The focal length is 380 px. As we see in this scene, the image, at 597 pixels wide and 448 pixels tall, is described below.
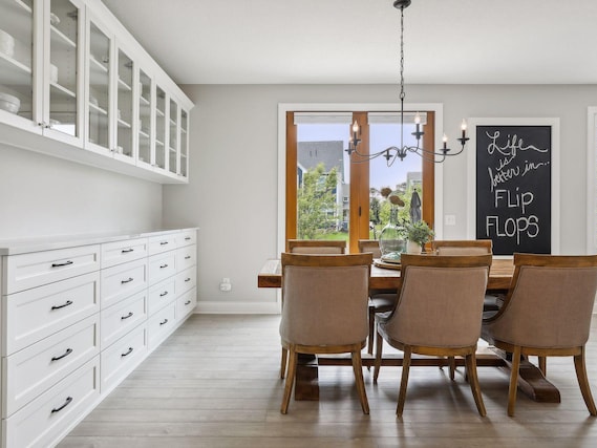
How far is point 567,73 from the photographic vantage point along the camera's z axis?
409cm

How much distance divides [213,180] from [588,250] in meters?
4.25

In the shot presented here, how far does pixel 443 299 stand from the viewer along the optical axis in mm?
2030

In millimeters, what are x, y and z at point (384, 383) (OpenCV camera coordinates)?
(568, 1058, 2561)

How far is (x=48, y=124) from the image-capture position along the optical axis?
1857 millimetres

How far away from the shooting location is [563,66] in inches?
153

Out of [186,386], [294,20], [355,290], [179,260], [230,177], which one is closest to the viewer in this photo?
[355,290]

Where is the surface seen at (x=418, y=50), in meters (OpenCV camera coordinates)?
(1.07, -1.56, 3.49)

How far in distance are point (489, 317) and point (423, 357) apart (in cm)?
69

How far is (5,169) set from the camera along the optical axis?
6.63ft

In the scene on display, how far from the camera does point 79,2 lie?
2080 mm

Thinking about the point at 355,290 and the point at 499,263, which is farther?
the point at 499,263

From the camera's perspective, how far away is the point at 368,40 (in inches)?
128

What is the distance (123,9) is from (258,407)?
2.89 m

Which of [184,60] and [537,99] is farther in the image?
[537,99]

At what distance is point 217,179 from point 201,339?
179 cm

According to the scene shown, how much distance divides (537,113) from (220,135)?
3.57 meters

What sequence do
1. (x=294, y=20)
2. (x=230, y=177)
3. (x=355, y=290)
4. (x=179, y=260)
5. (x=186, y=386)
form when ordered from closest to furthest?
(x=355, y=290)
(x=186, y=386)
(x=294, y=20)
(x=179, y=260)
(x=230, y=177)

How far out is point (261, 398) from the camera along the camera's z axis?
2.32 meters

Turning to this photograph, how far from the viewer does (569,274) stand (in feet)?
6.75

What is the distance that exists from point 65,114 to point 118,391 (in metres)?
1.67

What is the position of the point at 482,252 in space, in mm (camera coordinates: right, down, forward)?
(1526, 236, 3245)

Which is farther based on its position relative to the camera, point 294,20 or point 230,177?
point 230,177
